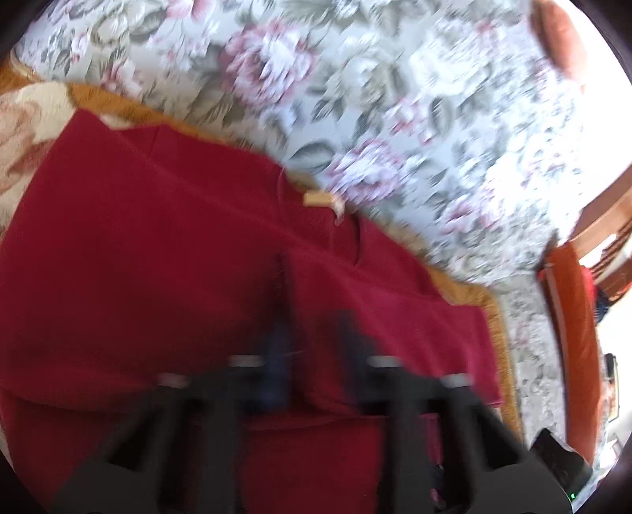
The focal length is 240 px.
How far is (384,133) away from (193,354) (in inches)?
9.68

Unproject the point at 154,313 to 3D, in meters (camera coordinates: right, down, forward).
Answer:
(-0.073, 0.025, 0.093)

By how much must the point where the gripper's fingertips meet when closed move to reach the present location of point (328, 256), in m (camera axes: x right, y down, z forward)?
(0.012, -0.037, 0.053)

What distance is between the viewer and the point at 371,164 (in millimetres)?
238

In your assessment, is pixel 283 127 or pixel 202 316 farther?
pixel 283 127

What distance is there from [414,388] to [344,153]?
21.8 cm

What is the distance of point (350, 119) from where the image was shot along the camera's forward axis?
0.204 m

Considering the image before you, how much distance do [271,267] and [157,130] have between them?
0.137 meters

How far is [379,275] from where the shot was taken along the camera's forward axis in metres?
0.222

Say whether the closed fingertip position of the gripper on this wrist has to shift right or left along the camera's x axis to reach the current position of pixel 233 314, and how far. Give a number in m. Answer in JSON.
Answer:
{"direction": "left", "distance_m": 0.041}

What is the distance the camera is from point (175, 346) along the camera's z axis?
9.2 cm

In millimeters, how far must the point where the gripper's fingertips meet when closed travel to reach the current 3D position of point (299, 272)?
32

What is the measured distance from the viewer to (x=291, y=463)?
0.084 meters

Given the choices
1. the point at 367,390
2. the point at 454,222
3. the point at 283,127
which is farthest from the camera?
the point at 454,222

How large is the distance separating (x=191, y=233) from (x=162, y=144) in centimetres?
7.8

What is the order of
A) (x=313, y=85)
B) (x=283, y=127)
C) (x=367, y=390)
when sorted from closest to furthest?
(x=367, y=390) → (x=313, y=85) → (x=283, y=127)

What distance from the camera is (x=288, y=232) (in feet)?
0.566

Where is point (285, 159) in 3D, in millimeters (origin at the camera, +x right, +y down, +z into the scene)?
(-27, -97, 224)

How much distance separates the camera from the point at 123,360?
0.242ft

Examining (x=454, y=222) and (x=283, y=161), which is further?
(x=454, y=222)

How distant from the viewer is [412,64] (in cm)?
18.0

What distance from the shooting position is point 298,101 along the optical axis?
18.6 centimetres

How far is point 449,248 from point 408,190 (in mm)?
137

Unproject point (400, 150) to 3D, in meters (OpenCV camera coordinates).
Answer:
(0.094, -0.116, 0.232)

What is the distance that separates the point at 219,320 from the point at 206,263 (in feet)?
0.100

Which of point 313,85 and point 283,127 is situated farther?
point 283,127

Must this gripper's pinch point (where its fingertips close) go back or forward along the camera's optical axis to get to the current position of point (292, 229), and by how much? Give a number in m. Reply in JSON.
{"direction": "forward", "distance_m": 0.051}
